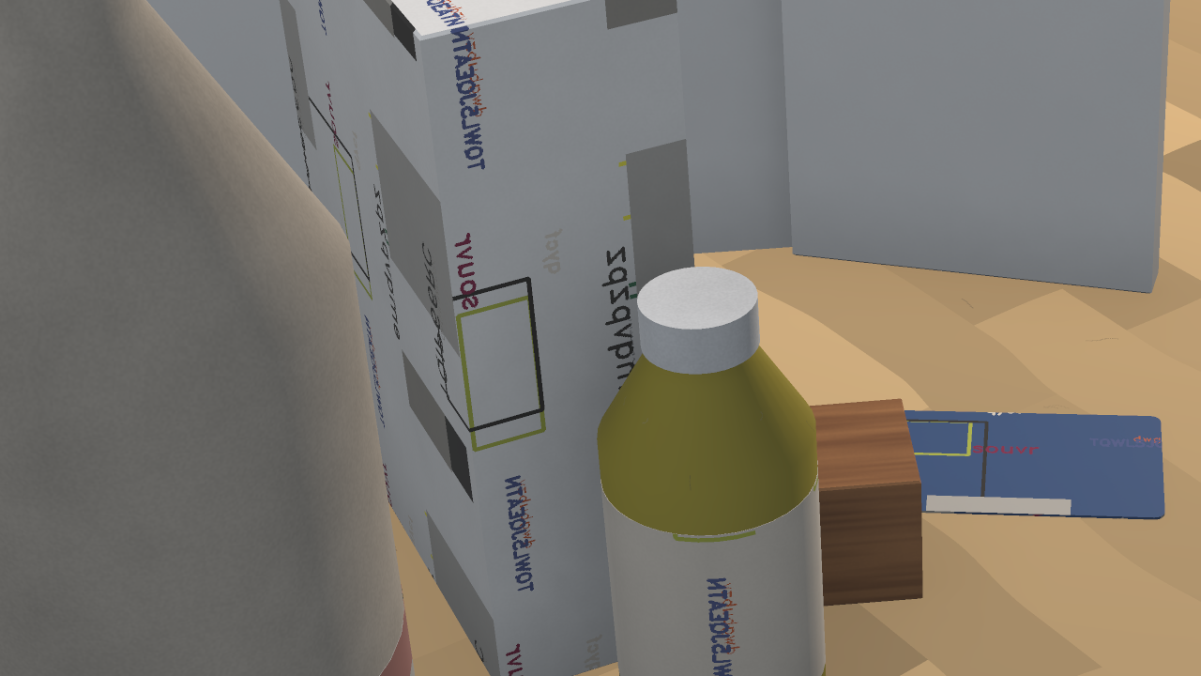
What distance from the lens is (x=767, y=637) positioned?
654 millimetres

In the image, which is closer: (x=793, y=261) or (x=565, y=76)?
(x=565, y=76)

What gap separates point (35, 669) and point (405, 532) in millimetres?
337

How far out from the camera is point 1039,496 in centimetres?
76.6

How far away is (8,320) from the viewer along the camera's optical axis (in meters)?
0.412

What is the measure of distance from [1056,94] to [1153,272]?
7.3 cm

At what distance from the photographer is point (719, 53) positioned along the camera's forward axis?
2.841ft

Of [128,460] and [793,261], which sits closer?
[128,460]

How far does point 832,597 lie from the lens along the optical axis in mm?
728

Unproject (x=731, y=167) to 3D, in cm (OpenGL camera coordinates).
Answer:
(4.6, 6.0, -88.9)

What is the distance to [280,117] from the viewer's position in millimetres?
878

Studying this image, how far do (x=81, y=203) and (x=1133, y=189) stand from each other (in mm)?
501

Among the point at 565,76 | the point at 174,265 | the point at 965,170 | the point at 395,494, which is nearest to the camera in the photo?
the point at 174,265

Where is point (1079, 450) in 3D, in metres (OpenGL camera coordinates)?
(0.148, -0.035, -0.785)

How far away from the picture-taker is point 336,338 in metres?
0.439

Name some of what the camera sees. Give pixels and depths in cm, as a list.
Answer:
- bottle (711, 493): 62.7 cm

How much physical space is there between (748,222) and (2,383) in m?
0.513

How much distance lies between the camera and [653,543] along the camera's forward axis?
2.101 ft
